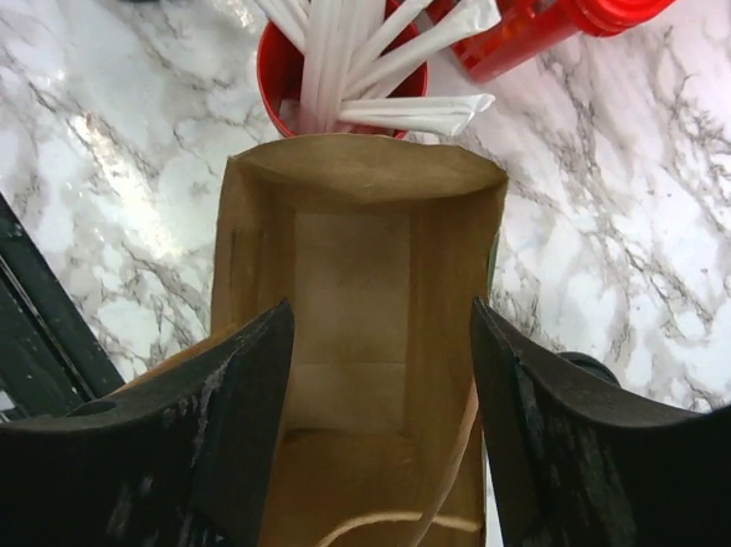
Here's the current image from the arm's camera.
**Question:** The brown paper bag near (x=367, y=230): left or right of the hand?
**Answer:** Left.

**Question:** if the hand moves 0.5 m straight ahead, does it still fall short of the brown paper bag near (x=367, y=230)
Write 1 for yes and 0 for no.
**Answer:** 0

